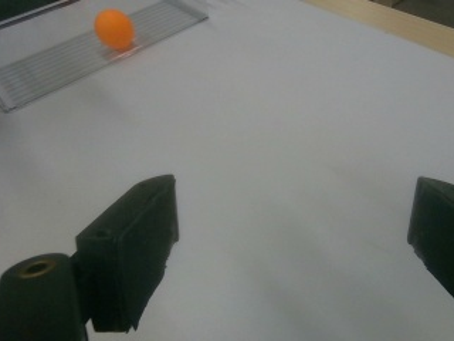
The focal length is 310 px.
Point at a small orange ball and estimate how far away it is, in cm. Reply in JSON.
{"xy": [114, 26], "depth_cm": 33.4}
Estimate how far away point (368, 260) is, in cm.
19.3
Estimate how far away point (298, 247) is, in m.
0.200
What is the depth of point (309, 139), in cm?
25.7
